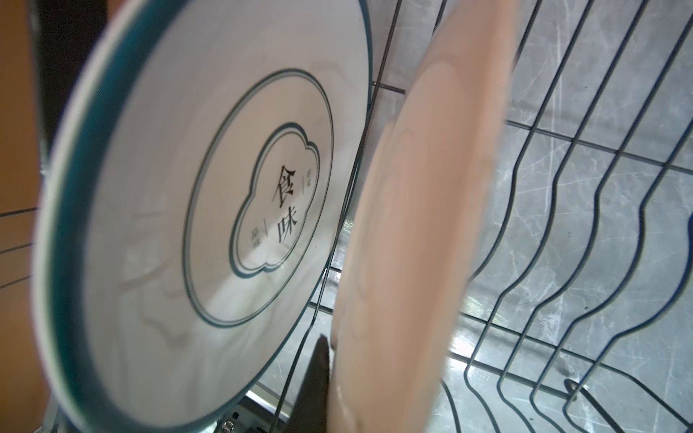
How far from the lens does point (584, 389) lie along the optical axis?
8.40 inches

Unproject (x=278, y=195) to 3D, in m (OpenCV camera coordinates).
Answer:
(-0.027, -0.007, 0.109)

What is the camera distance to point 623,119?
16.4cm

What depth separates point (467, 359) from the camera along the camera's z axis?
0.225 metres

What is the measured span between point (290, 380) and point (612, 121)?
0.345 metres

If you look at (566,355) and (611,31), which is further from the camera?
(566,355)

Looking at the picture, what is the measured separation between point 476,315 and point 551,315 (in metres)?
0.058

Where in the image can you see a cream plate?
[431,225]

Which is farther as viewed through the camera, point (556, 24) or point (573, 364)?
point (573, 364)

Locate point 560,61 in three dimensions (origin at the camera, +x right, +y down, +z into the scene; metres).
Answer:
(0.149, -0.094, 0.162)

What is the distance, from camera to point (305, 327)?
0.245m

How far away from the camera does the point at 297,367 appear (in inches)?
10.18

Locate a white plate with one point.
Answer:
(187, 225)

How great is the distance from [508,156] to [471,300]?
0.377ft

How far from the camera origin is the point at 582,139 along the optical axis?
170mm

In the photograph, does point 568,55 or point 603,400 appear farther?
point 603,400

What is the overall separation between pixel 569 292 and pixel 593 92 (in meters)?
0.140

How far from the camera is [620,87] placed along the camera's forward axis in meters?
0.160

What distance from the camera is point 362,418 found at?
0.188ft
